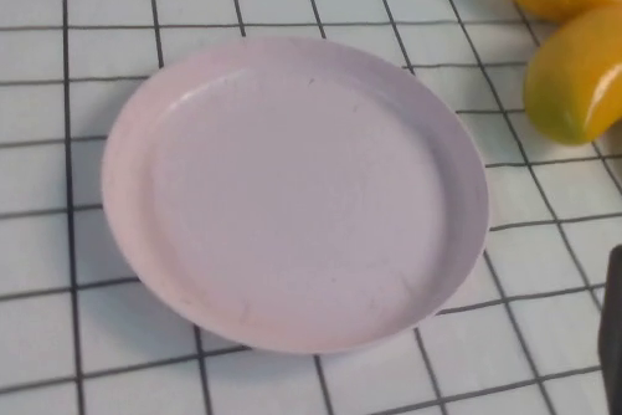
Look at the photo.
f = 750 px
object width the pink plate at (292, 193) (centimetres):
18.5
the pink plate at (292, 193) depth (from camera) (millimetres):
380
